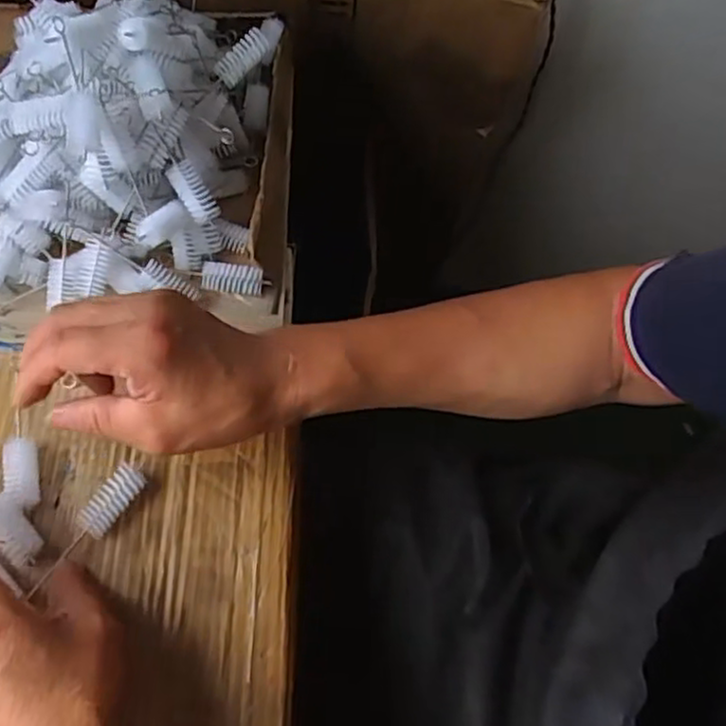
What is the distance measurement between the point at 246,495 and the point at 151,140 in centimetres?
22.8

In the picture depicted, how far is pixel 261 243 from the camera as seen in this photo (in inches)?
18.83

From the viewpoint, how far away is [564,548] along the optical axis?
48.7 cm

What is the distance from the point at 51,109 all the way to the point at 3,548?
0.255 meters

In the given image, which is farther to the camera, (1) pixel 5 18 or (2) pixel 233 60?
(1) pixel 5 18

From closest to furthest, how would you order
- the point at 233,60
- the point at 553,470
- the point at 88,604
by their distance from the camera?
the point at 88,604
the point at 233,60
the point at 553,470

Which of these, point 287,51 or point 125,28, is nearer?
point 125,28

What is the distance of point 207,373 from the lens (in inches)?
13.98

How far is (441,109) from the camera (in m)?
0.773

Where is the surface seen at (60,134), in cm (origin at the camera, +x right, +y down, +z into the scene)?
(-18.8, -14.2, 41.1)

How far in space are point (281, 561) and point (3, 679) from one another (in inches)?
6.17

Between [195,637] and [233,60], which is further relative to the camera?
[233,60]

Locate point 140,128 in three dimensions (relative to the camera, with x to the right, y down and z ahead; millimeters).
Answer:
(-142, -150, 426)

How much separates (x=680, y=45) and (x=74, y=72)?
31.97 inches

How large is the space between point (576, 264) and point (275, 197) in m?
0.873

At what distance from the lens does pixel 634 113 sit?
3.322 ft

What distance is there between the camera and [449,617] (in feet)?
1.542

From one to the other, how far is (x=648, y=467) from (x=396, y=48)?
1.451ft

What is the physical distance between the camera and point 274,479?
43.5 cm

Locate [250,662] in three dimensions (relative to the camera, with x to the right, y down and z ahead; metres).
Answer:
(-0.061, 0.155, 0.391)

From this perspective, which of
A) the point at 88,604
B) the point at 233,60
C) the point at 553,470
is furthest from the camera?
the point at 553,470

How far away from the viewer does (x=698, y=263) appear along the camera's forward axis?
1.359ft

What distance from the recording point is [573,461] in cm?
56.1
